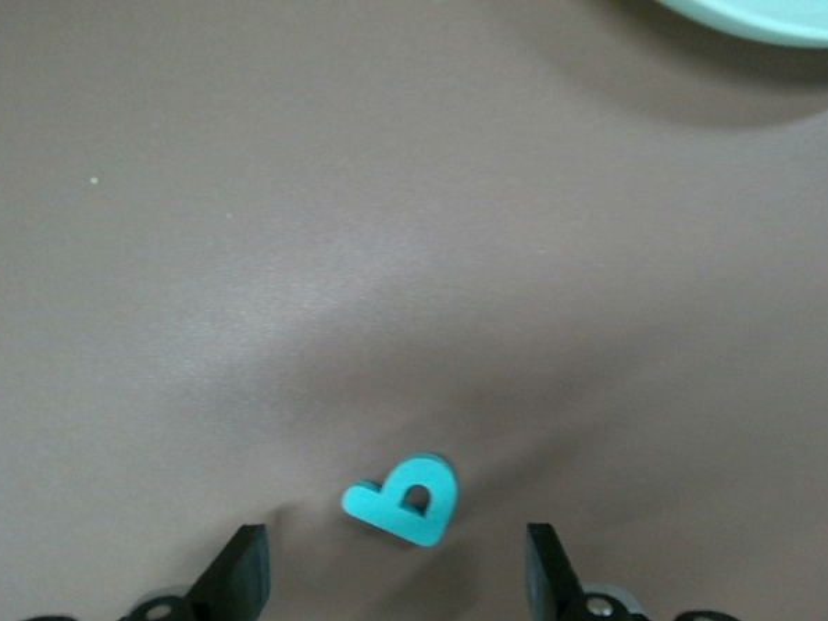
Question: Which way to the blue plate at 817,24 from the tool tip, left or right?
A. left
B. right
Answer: B

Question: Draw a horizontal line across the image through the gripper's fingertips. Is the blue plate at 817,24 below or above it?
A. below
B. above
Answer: B

